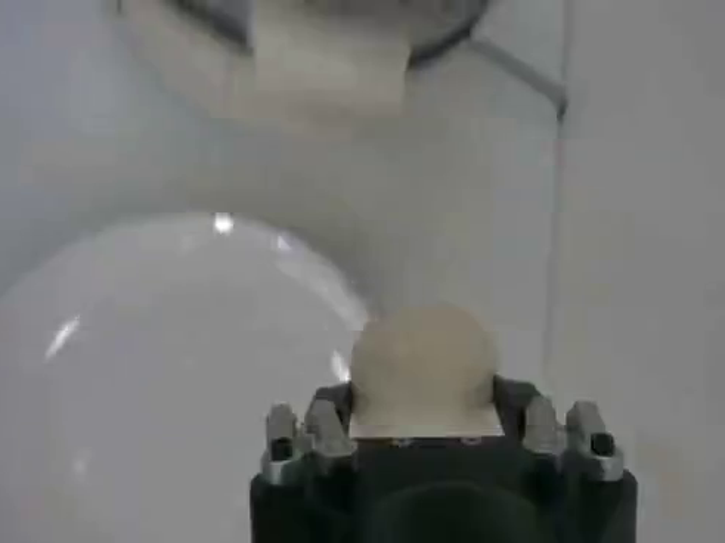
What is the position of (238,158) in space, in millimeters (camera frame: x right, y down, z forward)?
(-102, -93, 410)

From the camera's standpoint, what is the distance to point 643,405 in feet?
1.329

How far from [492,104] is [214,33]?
30.5 centimetres

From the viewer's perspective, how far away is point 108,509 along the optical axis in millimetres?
359

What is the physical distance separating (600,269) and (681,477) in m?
0.203

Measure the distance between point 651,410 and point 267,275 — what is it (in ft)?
1.154

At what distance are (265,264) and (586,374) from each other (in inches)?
13.14

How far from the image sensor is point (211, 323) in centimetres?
39.1

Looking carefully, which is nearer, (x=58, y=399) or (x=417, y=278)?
(x=58, y=399)

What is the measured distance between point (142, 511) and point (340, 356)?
18.6 cm

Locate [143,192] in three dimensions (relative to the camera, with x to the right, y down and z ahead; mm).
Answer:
(-167, -60, 383)

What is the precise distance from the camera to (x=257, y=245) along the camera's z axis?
0.398 meters

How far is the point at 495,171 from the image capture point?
1.635 feet

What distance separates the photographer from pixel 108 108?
1.250ft

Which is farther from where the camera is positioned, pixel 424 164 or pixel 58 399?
pixel 424 164

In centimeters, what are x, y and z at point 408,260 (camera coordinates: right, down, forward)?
(4.4, -1.0, 45.6)

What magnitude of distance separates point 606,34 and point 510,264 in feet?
0.911

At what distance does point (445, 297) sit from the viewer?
18.39 inches

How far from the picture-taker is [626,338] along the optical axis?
432 millimetres

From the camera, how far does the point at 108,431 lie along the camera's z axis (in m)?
0.363
